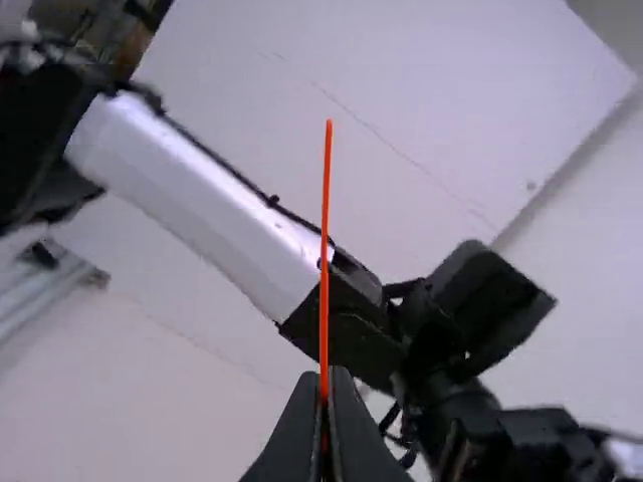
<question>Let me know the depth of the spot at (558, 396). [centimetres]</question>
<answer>58 cm</answer>
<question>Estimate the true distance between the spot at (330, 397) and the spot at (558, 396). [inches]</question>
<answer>25 in</answer>
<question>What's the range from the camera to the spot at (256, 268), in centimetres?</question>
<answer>25 cm</answer>
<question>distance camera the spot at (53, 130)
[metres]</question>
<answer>0.23 m</answer>
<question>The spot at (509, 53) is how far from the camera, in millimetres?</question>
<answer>727 mm</answer>
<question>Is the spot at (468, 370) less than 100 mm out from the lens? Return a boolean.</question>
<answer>false</answer>
